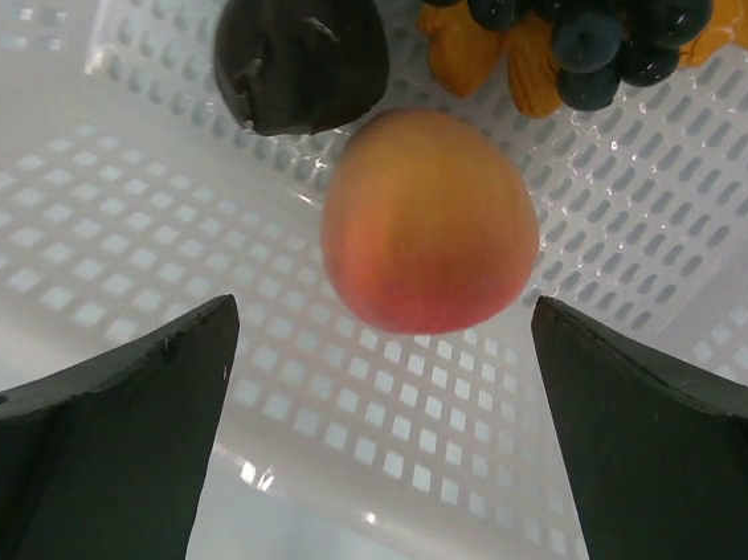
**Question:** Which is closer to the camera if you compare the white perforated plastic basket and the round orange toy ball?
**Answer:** The round orange toy ball sits closer.

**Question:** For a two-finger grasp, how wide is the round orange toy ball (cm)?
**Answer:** roughly 6.8 cm

